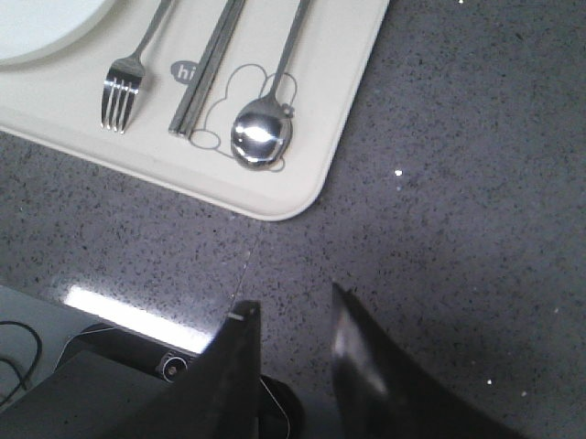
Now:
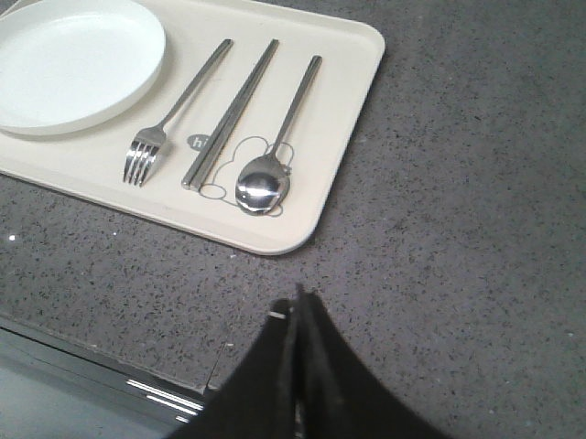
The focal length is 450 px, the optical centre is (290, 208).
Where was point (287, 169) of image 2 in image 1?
[290, 110]
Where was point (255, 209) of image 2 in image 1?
[254, 161]
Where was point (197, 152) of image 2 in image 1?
[183, 86]
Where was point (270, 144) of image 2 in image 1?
[269, 74]
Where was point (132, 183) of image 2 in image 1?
[112, 129]
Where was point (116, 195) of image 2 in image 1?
[97, 143]
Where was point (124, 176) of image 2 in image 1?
[102, 120]
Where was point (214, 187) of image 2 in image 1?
[206, 134]
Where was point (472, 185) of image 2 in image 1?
[501, 129]
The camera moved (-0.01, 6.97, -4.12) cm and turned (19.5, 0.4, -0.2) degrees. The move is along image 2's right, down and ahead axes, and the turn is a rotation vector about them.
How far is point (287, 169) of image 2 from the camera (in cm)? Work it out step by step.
Same point in image 1: (290, 110)
Lens distortion: small
Without the rotation = (290, 110) rotated by (-19.5, -0.4, 0.2) degrees = (287, 265)
Parallax in y = 265 − 169 = 96 px
Pixels from centre = 265 − 208 = 57 px
Depth = (focal length × move down − pixels from centre × move ahead) / parallax = (450 × 6.97 − 57 × (-4.12)) / 96 = (3136.5 − (-234.84)) / 96 = 3371.34 / 96 = 35.1 cm
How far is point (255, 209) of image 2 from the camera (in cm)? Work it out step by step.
Same point in image 1: (254, 161)
Lens distortion: small
Without the rotation = (254, 161) rotated by (-19.5, -0.4, 0.2) degrees = (250, 316)
Parallax in y = 316 − 209 = 107 px
Pixels from centre = 316 − 208 = 108 px
Depth = (focal length × move down − pixels from centre × move ahead) / parallax = (450 × 6.97 − 108 × (-4.12)) / 107 = (3136.5 − (-444.96)) / 107 = 3581.46 / 107 = 33.5 cm
